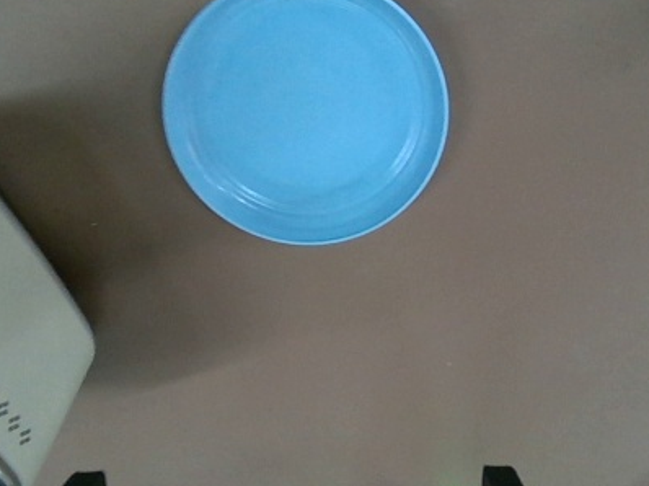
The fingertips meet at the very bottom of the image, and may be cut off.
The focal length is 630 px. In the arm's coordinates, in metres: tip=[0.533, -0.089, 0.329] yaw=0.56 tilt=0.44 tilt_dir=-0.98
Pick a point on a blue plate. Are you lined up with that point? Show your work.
Blue plate: at (307, 113)
Going straight down, the gripper lands at: (315, 96)
Offset right in the image ≈ -0.006 m
Offset up in the image ≈ -0.013 m
Image right, in the arm's axes = (cos(yaw), sin(yaw)) = (cos(0.56), sin(0.56)) = (0.847, 0.531)
Image up, in the arm's axes = (-sin(yaw), cos(yaw)) = (-0.531, 0.847)
Move = offset right · image right + offset up · image up = -0.006 · (0.847, 0.531) + (-0.013) · (-0.531, 0.847) = (0.002, -0.014) m
New position = tip + move = (0.533, -0.089) + (0.002, -0.014) = (0.535, -0.103) m
Distance to move = √(0.002² + (-0.014)²) = 0.014 m
Lined up (within 0.02 m)? 0.014 < 0.02, so yes
